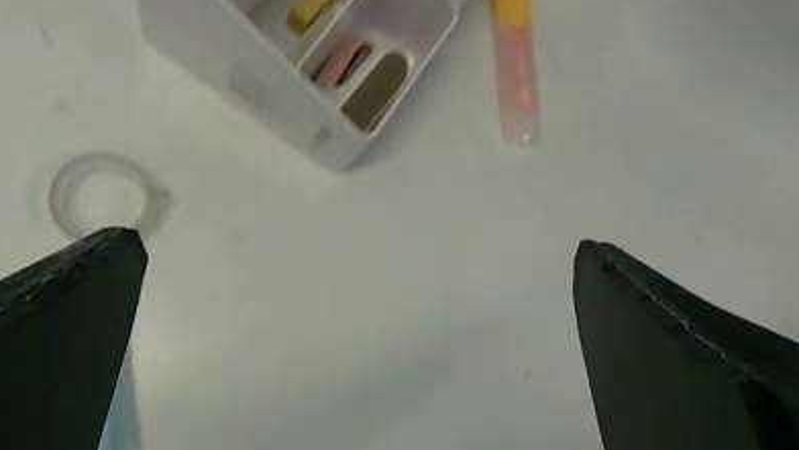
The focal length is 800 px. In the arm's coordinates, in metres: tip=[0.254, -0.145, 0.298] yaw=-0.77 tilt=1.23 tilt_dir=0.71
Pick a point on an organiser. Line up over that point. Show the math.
Organiser: pixel (223, 33)
Where the gripper would land: (228, 372)
Offset right in the picture: about -0.020 m
Offset up in the picture: about 0.148 m
Picture right, in the arm's axes = (cos(yaw), sin(yaw)) = (cos(-0.77), sin(-0.77)) = (0.718, -0.696)
Picture up, in the arm's axes = (-sin(yaw), cos(yaw)) = (0.696, 0.718)
Move = offset right * picture right + offset up * picture up = -0.020 * (0.718, -0.696) + 0.148 * (0.696, 0.718) = (0.089, 0.120) m
Target = tip + move = (0.254, -0.145) + (0.089, 0.120) = (0.343, -0.025) m
Length of the move = sqrt(0.089^2 + 0.120^2) = 0.149 m
Lined up before the move (within 0.02 m)? 0.149 >= 0.02, so no
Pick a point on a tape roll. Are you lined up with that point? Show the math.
Tape roll: pixel (107, 196)
Where the gripper would land: (228, 372)
Offset right in the picture: about -0.069 m
Offset up in the picture: about 0.087 m
Picture right, in the arm's axes = (cos(yaw), sin(yaw)) = (cos(-0.77), sin(-0.77)) = (0.718, -0.696)
Picture up, in the arm's axes = (-sin(yaw), cos(yaw)) = (0.696, 0.718)
Move = offset right * picture right + offset up * picture up = -0.069 * (0.718, -0.696) + 0.087 * (0.696, 0.718) = (0.011, 0.110) m
Target = tip + move = (0.254, -0.145) + (0.011, 0.110) = (0.265, -0.035) m
Length of the move = sqrt(0.011^2 + 0.110^2) = 0.111 m
Lined up (within 0.02 m)? 0.111 >= 0.02, so no
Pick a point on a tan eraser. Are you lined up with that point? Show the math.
Tan eraser: pixel (316, 1)
Where the gripper would land: (228, 372)
Offset right in the picture: about 0.032 m
Offset up in the picture: about 0.204 m
Picture right, in the arm's axes = (cos(yaw), sin(yaw)) = (cos(-0.77), sin(-0.77)) = (0.718, -0.696)
Picture up, in the arm's axes = (-sin(yaw), cos(yaw)) = (0.696, 0.718)
Move = offset right * picture right + offset up * picture up = 0.032 * (0.718, -0.696) + 0.204 * (0.696, 0.718) = (0.165, 0.124) m
Target = tip + move = (0.254, -0.145) + (0.165, 0.124) = (0.419, -0.021) m
Length of the move = sqrt(0.165^2 + 0.124^2) = 0.206 m
Lined up (within 0.02 m)? 0.206 >= 0.02, so no
